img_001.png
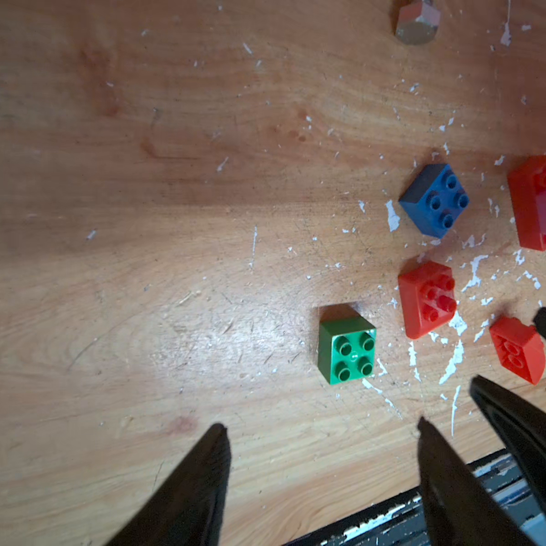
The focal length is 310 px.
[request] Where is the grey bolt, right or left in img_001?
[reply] right
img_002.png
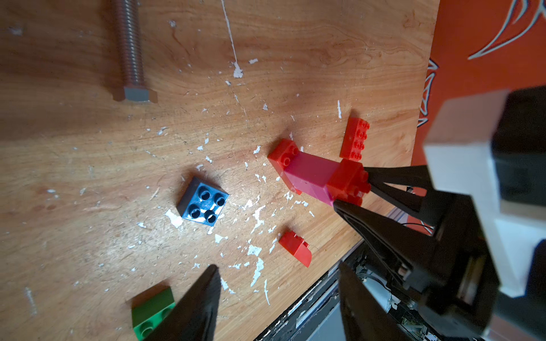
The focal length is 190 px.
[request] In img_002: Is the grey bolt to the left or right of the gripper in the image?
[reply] left
